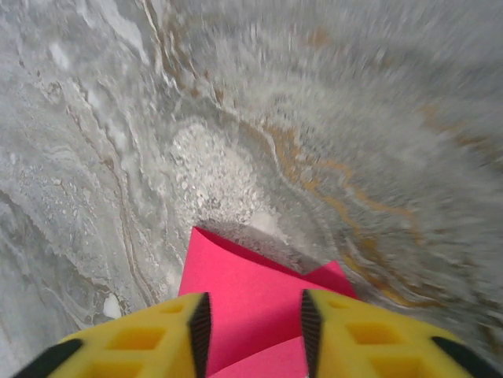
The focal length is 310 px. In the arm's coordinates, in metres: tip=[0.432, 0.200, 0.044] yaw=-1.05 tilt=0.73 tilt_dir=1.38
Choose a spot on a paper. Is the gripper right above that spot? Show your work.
Paper: at (255, 293)
Where the gripper would land: (291, 285)
Gap right in the image ≈ -0.016 m
Gap up in the image ≈ -0.005 m
Image right, in the arm's axes = (cos(yaw), sin(yaw)) = (cos(-1.05), sin(-1.05)) = (0.498, -0.867)
Image up, in the arm's axes = (-sin(yaw), cos(yaw)) = (0.867, 0.498)
Move = gap right × image right + gap up × image up = -0.016 × (0.498, -0.867) + (-0.005) × (0.867, 0.498) = (-0.012, 0.011) m
Target = tip + move = (0.432, 0.200) + (-0.012, 0.011) = (0.420, 0.211) m
Length of the move = √((-0.012)² + 0.011²) = 0.016 m
Lined up (within 0.02 m)? 0.016 < 0.02, so yes
